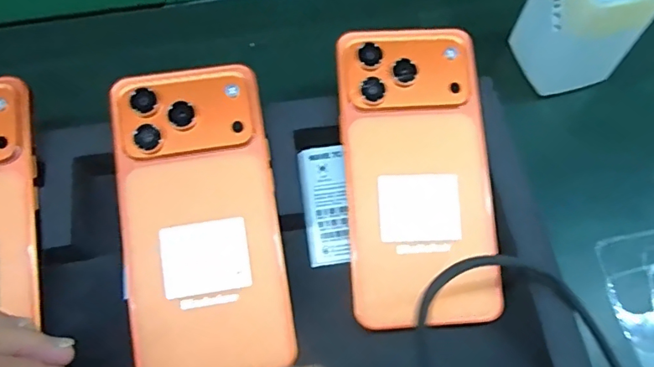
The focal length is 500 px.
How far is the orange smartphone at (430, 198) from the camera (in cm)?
26.4
